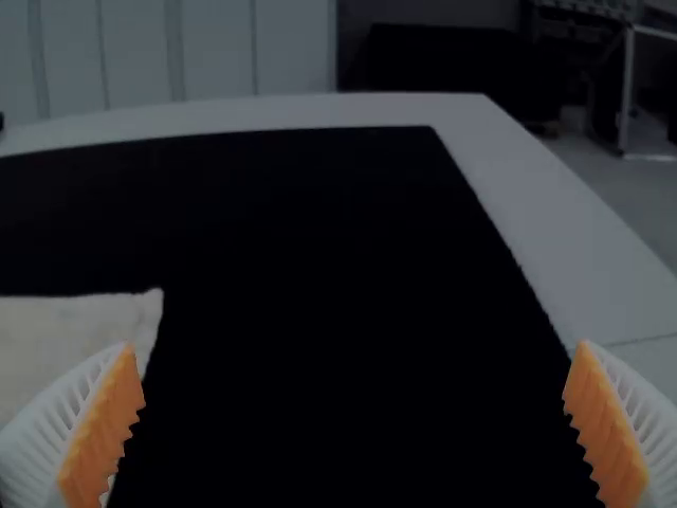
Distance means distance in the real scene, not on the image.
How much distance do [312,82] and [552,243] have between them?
3.15 meters

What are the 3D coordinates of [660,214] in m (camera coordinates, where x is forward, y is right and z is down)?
(2.468, 1.540, -0.248)

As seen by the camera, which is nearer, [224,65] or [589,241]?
[589,241]

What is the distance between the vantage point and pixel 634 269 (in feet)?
1.78

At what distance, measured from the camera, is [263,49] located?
11.007 feet

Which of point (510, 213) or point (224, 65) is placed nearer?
point (510, 213)

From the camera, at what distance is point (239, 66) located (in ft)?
11.15

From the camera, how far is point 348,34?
3.83 metres

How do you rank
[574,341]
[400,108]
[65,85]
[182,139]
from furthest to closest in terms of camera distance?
[65,85]
[400,108]
[182,139]
[574,341]

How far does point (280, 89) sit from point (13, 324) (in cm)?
329.1

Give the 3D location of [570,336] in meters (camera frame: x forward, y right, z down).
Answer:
(0.449, 0.185, 0.059)

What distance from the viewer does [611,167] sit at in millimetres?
2974

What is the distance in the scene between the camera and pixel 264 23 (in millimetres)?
3260

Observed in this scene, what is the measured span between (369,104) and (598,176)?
88.33 inches

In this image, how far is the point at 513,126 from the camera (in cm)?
95.5

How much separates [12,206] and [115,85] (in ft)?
10.29

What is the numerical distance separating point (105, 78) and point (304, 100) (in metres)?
2.87

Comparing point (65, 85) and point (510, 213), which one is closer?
point (510, 213)

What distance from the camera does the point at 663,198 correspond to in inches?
103.97

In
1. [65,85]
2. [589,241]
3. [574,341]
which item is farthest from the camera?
[65,85]

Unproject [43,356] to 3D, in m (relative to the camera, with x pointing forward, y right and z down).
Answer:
(0.396, -0.237, 0.071)

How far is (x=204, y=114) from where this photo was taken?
98.6cm

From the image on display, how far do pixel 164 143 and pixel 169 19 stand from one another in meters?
2.83
